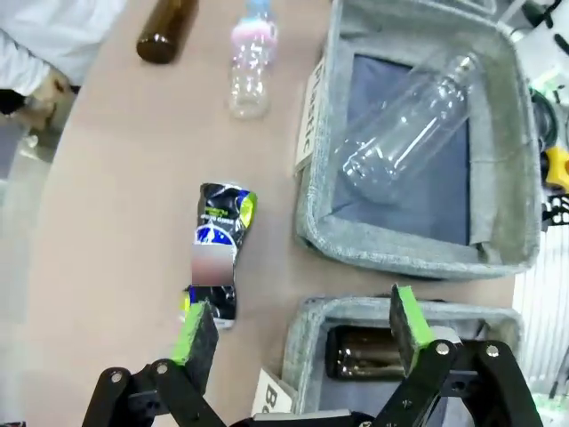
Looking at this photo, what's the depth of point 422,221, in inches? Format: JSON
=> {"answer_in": 13.0}
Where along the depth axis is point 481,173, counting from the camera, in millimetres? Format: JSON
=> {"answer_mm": 329}
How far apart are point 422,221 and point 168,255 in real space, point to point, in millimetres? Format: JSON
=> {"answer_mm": 273}
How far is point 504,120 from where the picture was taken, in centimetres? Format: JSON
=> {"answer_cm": 29.8}
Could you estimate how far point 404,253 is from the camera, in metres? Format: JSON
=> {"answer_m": 0.299}
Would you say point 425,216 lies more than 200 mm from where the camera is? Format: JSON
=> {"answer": true}
